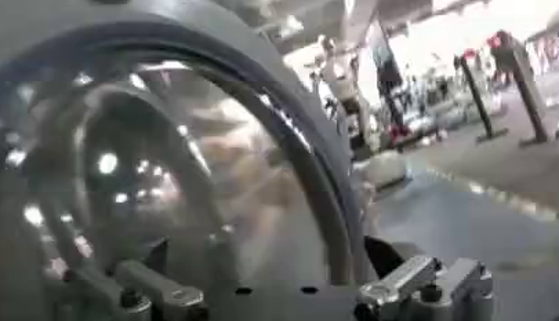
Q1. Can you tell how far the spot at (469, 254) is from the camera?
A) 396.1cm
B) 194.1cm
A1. B)

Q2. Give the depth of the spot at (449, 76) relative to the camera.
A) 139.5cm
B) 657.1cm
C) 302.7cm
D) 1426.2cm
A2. B)

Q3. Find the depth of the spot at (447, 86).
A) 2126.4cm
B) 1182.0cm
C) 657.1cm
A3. C)

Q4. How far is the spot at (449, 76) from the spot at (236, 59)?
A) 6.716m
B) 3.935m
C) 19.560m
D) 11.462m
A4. A)

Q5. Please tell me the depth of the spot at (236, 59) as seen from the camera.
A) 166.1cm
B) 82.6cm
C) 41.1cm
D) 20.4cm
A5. C)

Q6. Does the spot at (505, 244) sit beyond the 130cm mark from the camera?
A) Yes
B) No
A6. A)

